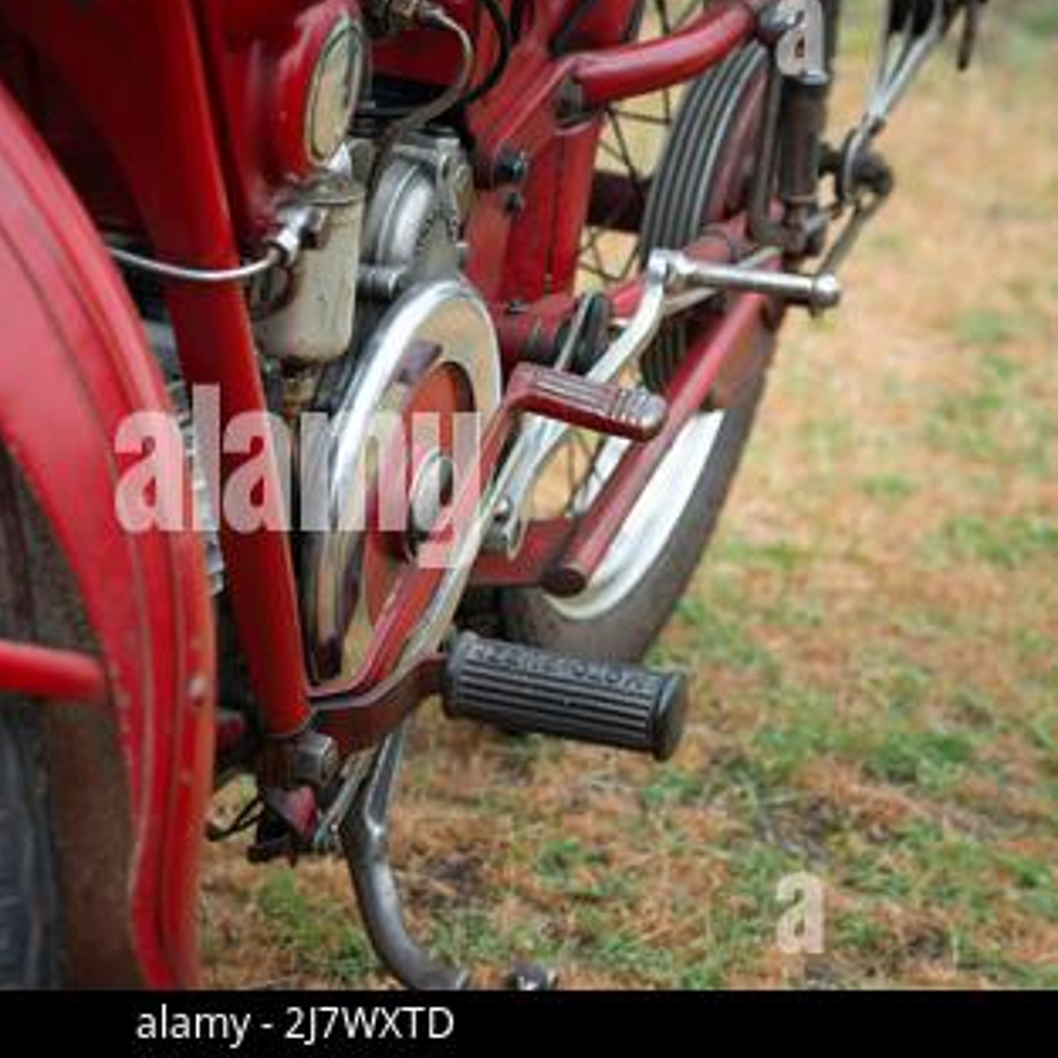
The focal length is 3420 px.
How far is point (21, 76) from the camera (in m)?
1.958
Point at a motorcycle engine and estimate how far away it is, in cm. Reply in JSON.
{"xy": [393, 393], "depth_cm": 215.4}
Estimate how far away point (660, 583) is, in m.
2.965
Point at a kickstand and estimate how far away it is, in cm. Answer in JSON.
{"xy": [387, 887], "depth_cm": 237.8}
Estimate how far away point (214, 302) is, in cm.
195.2
